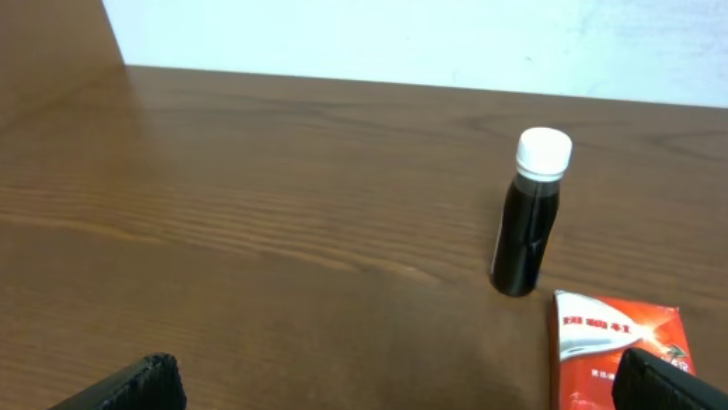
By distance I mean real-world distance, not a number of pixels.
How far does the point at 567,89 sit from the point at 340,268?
0.393m

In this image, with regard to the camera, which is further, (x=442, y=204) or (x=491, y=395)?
(x=442, y=204)

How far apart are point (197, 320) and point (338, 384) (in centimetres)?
10.9

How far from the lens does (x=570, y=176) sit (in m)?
0.421

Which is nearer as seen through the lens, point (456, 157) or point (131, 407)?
point (131, 407)

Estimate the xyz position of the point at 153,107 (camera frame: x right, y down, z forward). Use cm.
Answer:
(-26.1, -12.1, 58.0)

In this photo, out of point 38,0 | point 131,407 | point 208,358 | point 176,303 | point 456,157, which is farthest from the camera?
point 38,0

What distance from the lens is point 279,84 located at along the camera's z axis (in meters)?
0.619

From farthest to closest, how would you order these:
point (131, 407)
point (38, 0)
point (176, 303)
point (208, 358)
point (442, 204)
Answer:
point (38, 0)
point (442, 204)
point (176, 303)
point (208, 358)
point (131, 407)

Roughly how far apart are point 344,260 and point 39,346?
0.669ft

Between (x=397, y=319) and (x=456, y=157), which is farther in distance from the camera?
(x=456, y=157)

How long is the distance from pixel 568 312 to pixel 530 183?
80 mm

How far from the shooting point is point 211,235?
37.8 centimetres

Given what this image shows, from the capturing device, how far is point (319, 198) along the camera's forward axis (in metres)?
0.411

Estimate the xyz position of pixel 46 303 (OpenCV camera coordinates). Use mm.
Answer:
(-221, 69, 325)

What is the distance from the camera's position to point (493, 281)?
31.9 cm

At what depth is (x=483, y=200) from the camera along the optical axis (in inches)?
15.72

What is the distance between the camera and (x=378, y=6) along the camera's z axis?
555 mm

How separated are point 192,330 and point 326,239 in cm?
11.8

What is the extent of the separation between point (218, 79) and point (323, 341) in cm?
47.5

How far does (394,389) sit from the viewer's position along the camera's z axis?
260 mm

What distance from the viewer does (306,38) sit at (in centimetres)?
60.5

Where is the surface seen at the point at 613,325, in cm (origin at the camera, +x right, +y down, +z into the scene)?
(14.2, 6.8, 24.9)
